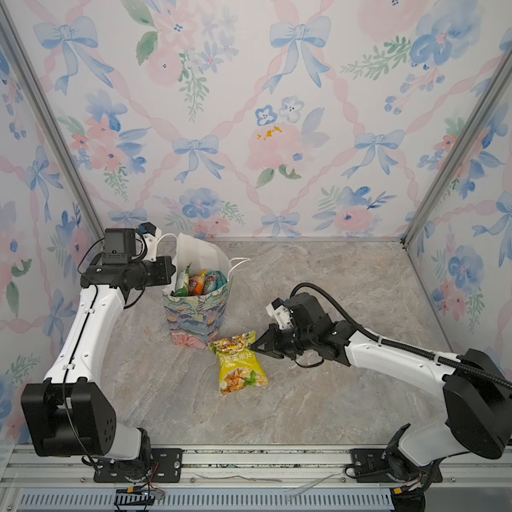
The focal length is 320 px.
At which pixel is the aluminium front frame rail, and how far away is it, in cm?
(215, 477), 74.3 cm
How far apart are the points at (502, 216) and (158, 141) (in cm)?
97.1
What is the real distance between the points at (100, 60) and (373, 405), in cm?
113.7
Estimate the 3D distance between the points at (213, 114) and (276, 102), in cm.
18.3
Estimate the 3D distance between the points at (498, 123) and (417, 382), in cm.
77.2
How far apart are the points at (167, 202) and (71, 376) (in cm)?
81.2
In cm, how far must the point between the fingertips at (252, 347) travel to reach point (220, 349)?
8.1
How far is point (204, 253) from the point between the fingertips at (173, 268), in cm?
10.1
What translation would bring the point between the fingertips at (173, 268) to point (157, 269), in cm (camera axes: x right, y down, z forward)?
-1.7, 0.4, -10.2
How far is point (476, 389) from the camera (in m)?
0.492
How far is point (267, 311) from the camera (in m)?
0.815
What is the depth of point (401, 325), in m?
0.997
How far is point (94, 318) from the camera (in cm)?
49.9
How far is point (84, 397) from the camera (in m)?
0.411
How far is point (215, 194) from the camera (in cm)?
112.0
